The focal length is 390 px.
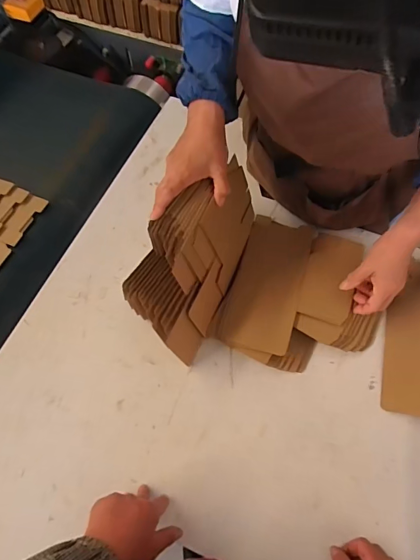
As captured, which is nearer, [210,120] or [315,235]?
[210,120]

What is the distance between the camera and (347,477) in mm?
584

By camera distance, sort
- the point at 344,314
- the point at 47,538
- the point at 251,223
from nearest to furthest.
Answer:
1. the point at 47,538
2. the point at 344,314
3. the point at 251,223

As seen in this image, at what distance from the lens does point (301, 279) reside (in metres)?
0.661

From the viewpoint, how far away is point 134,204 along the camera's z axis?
2.635 feet

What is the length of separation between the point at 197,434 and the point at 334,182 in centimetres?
45.7

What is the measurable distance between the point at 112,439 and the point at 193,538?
0.596 ft

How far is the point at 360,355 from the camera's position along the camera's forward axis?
0.656 metres

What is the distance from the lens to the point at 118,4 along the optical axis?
7.558 ft

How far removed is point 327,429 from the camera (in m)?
0.609

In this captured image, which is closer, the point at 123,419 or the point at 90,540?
the point at 90,540

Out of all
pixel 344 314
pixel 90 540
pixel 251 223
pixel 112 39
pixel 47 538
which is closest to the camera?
pixel 90 540

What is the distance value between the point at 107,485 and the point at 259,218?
508mm

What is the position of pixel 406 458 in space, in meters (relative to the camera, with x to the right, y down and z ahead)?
(0.299, 0.271, 0.586)

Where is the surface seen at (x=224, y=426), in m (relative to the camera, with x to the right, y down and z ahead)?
(0.023, 0.232, 0.609)

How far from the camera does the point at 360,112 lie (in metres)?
0.470

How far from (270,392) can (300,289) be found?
0.179 m

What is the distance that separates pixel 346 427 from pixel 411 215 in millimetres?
340

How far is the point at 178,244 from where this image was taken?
1.733 feet

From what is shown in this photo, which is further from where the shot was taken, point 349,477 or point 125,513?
point 349,477

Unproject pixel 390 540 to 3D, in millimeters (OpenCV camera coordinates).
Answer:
(254, 368, 544)

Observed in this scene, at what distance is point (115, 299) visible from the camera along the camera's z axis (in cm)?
70.8

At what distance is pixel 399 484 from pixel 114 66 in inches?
47.24
